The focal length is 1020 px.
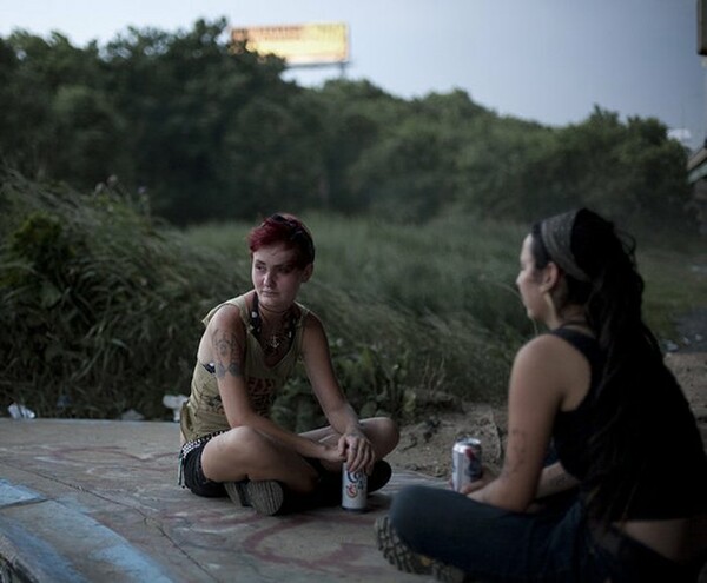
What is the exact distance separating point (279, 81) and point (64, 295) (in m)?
9.54

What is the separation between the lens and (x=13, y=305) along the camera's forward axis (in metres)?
6.59

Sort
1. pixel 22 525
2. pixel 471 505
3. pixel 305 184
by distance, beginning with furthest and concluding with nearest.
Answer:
1. pixel 305 184
2. pixel 22 525
3. pixel 471 505

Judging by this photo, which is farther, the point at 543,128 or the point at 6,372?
the point at 543,128

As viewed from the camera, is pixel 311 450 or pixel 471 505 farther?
pixel 311 450

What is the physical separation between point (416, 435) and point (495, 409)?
2.39 ft

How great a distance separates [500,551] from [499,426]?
8.87ft

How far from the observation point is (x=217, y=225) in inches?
523

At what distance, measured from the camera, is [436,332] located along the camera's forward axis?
7.11 m

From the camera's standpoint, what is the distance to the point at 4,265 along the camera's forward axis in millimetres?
6645

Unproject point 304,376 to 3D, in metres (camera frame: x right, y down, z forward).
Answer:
(-0.27, 0.47, 5.69)

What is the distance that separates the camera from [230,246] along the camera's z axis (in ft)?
32.7

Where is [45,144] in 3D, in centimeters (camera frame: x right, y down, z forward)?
(-389, -186, 1285)

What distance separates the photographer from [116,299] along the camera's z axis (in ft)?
22.4

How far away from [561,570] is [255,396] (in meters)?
1.51

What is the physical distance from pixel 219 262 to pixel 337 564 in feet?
15.0

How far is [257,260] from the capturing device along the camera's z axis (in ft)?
11.6

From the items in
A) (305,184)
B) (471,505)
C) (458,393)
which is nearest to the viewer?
(471,505)

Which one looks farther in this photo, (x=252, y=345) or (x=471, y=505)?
(x=252, y=345)

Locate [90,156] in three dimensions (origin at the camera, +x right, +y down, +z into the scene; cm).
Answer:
(-352, -181, 1363)

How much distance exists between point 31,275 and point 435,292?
3611 mm

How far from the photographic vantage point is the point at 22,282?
668 cm

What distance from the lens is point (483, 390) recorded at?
624 centimetres
